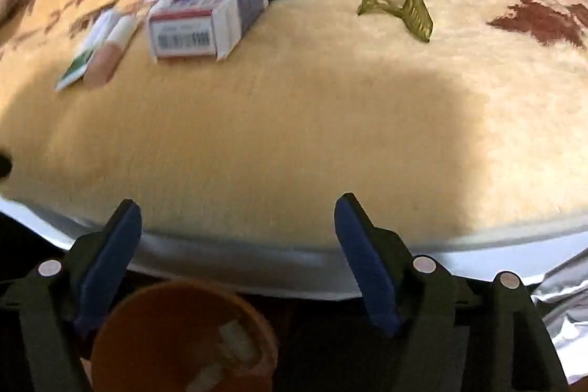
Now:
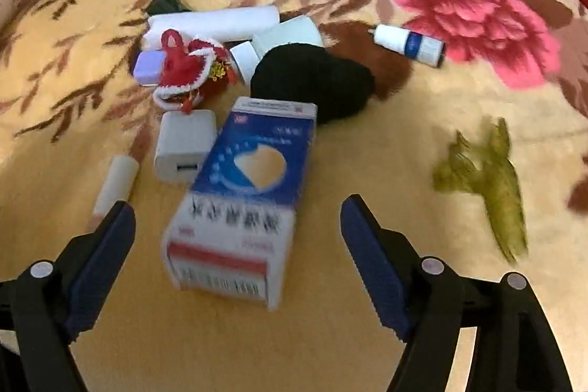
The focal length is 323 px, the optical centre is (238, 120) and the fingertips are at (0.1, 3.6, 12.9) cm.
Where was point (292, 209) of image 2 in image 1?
[235, 0]
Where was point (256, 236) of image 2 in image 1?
[208, 5]
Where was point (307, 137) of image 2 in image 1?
out of view
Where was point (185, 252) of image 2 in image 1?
[161, 17]
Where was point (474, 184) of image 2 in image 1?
[390, 8]
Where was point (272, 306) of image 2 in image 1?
[221, 57]
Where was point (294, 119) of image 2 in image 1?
out of view
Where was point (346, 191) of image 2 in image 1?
[287, 19]
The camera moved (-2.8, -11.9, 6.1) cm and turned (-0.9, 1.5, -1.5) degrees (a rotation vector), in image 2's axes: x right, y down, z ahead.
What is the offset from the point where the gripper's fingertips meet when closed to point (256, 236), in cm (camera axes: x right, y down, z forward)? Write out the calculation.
Same point in image 1: (208, 5)
Lens distortion: small
With the camera's turn undone = (208, 5) rotated by (0.9, -1.5, 1.5) degrees = (202, -2)
Disparity in y = -2 - 236 = -238 px
Pixels from centre = -2 - 120 = -122 px
Depth = (focal length × move down - pixels from centre × move ahead) / disparity = (323 × (-11.9) - (-122) × 6.1) / (-238) = (-3843.7 - (-744.2)) / (-238) = -3099.5 / (-238) = 13.0 cm
Right of the camera ≈ 0.8 cm
Down from the camera ≈ 4.9 cm
From the fingertips = (right, down, depth) - fingertips = (0.8, 4.9, 13.0) - (0.1, 3.6, 12.9) = (0.7, 1.3, 0.1) cm
Would closing now pinch that exact spot? maybe
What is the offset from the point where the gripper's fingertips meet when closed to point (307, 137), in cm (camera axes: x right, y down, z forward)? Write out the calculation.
Same point in image 1: out of view, so can't triangulate
Depth ≈ 16.8 cm
Right of the camera = (x - centre x) × depth / focal length = (307 - 238) × 16.8 / 323 = 3.6 cm
Down from the camera = (y - centre y) × depth / focal length = (137 - 120) × 16.8 / 323 = 0.9 cm
From the fingertips = (right, down, depth) - fingertips = (3.6, 0.9, 16.8) - (0.1, 3.6, 12.9) = (3.5, -2.7, 3.9) cm
Would closing now pinch that exact spot? no
